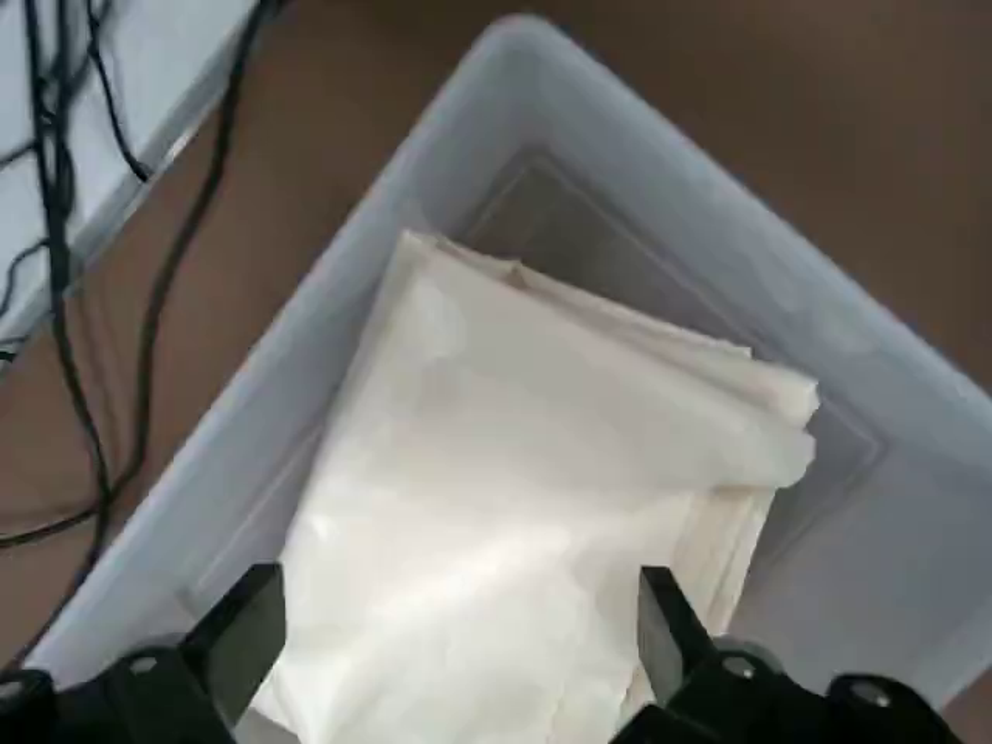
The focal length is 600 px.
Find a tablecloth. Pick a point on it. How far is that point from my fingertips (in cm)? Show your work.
Where the fingertips would meet: pixel (466, 575), depth ≈ 15.6 cm
Tablecloth: pixel (527, 512), depth ≈ 23.0 cm
Ahead = object depth - fingertip depth = 23.0 - 15.6 = 7.4 cm
Right of the fingertips ≈ 1.9 cm
Down from the fingertips ≈ 0.0 cm
Total distance = √(ahead² + right² + down²) = √(7.4² + 1.9² + 0.0²) = 7.6 cm
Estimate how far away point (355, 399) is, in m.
0.24
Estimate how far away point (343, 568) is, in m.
0.24
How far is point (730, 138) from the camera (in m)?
0.27
